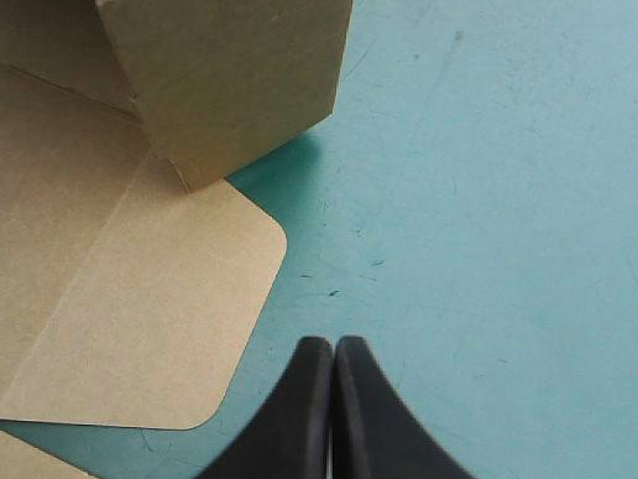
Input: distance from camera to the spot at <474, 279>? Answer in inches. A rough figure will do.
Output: The depth is 14 in.
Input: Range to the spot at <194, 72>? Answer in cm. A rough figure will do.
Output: It's about 23 cm away.
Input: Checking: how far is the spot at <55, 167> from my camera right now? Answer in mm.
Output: 349 mm from the camera.
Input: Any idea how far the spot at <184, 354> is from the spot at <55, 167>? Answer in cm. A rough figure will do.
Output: About 13 cm.
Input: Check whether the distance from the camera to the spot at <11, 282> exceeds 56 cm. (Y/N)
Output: N
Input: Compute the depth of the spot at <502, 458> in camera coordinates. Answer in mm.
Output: Its depth is about 323 mm.
